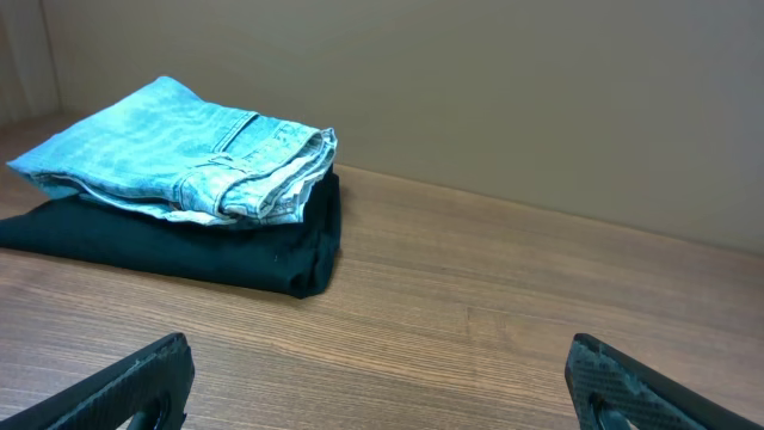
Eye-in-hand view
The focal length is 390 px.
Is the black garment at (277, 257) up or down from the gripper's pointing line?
Down.
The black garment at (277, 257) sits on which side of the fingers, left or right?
Left.
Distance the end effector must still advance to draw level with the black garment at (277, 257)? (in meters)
0.219 meters.
